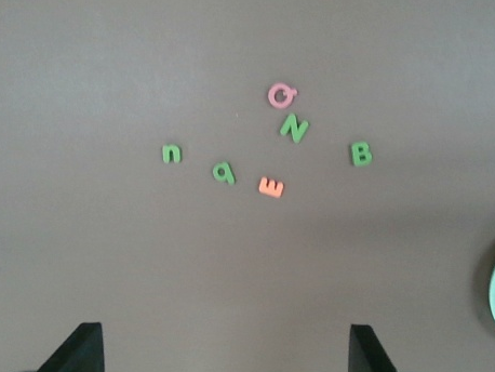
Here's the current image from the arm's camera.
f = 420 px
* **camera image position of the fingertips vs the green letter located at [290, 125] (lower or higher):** lower
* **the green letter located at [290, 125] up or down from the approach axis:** up
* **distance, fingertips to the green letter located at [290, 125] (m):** 0.443
